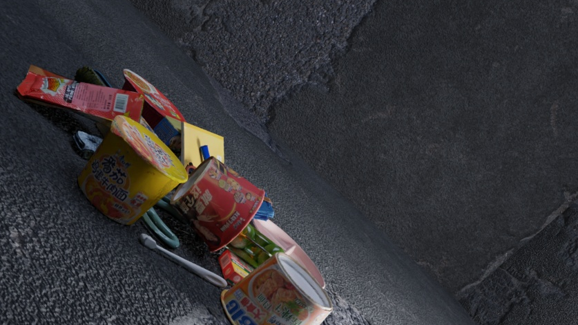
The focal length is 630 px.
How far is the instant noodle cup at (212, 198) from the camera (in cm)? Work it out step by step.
Edges: (263, 190), (208, 249)
Physical span parallel to the image plane ≈ 13.5 cm
Apparent span = √((263 - 208)² + (249 - 190)²) = 81 px
Distance = focal length · physical span / apparent span = 630 · 13.5 / 81 = 105.0 cm
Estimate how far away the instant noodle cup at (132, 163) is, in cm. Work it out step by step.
Edges: (116, 116), (180, 183)
Physical span parallel to the image plane ≈ 13.7 cm
Apparent span = √((180 - 116)² + (183 - 116)²) = 93 px
Distance = focal length · physical span / apparent span = 630 · 13.7 / 93 = 92.8 cm
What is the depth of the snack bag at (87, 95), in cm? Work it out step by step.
Edges: (20, 83), (140, 115)
Physical span parallel to the image plane ≈ 21.0 cm
Apparent span = √((140 - 20)² + (115 - 83)²) = 124 px
Distance = focal length · physical span / apparent span = 630 · 21.0 / 124 = 106.7 cm
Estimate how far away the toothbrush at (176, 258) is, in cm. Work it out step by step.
Edges: (139, 236), (227, 286)
Physical span parallel to the image plane ≈ 15.4 cm
Apparent span = √((227 - 139)² + (286 - 236)²) = 101 px
Distance = focal length · physical span / apparent span = 630 · 15.4 / 101 = 96.1 cm
